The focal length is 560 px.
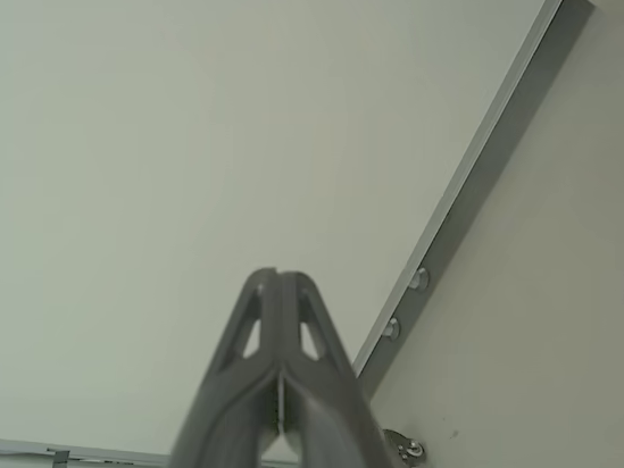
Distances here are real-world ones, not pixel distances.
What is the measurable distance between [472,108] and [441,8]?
13.2 cm

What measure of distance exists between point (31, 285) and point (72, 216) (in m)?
0.118

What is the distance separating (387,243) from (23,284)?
0.490 m

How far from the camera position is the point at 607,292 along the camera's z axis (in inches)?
23.79

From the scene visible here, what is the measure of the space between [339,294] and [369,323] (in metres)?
0.081

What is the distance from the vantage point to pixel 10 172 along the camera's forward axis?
24.13 inches

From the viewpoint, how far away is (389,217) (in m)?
0.769

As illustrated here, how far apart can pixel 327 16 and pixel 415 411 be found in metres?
0.577

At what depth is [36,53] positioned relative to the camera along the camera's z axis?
0.561 m

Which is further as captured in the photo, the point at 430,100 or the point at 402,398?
the point at 402,398

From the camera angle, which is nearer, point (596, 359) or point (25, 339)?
point (596, 359)

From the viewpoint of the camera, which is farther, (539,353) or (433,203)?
(433,203)

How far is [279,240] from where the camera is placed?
74.7cm

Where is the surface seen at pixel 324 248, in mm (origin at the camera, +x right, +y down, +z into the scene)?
(17, 20, 771)

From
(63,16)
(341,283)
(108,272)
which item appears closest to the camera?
(63,16)

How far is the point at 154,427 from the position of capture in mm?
869

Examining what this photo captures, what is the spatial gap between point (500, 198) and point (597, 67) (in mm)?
197

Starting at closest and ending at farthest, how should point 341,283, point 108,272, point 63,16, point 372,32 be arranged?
point 63,16 < point 372,32 < point 108,272 < point 341,283

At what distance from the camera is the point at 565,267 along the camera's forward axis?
2.164 ft

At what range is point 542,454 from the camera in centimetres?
63.0

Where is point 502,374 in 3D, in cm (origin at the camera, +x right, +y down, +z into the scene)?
(23.6, 17.5, 71.2)

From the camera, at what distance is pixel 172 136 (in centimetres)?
64.3

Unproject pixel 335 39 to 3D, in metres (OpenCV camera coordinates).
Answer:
(0.026, -0.218, 0.630)
